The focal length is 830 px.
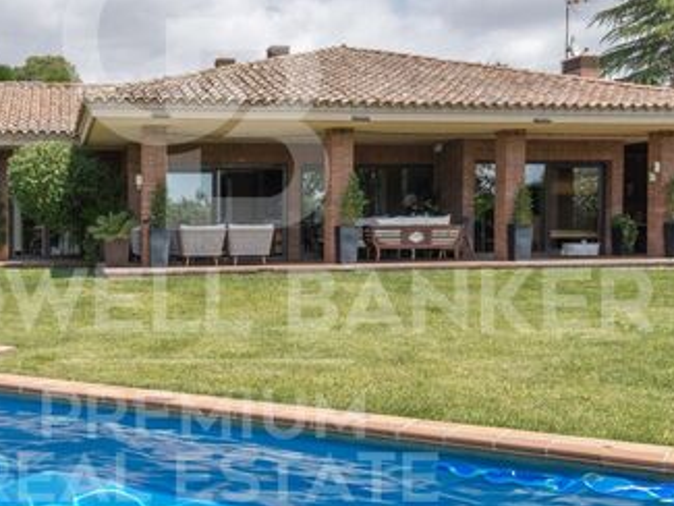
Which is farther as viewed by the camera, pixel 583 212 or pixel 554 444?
pixel 583 212

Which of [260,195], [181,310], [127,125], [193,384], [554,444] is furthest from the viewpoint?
[260,195]

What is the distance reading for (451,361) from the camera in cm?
985

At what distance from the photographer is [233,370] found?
927cm

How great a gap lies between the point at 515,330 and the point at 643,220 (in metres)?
14.8

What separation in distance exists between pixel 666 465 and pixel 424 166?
699 inches

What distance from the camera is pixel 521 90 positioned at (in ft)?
67.4

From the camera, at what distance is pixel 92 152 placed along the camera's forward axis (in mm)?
21570

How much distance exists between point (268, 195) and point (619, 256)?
29.5ft

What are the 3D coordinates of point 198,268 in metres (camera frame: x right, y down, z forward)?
(-2.92, 0.33, 17.34)

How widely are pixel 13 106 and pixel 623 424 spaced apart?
21.4 m

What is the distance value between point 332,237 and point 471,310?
5.74 metres

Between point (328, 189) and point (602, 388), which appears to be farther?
point (328, 189)

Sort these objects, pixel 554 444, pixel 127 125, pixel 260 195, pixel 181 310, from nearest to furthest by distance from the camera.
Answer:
pixel 554 444
pixel 181 310
pixel 127 125
pixel 260 195

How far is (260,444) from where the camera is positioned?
7.43 m

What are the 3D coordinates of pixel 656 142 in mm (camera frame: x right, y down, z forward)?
(7726, -2762, 21703)

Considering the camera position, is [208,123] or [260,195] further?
[260,195]

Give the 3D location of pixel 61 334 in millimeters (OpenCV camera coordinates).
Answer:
(-3830, 1149, 11278)

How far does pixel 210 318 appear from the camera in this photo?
12624mm

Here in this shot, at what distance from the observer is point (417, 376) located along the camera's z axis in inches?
357

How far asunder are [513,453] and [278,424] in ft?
6.50

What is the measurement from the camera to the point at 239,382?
8.67 metres

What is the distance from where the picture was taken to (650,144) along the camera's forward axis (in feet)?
71.5
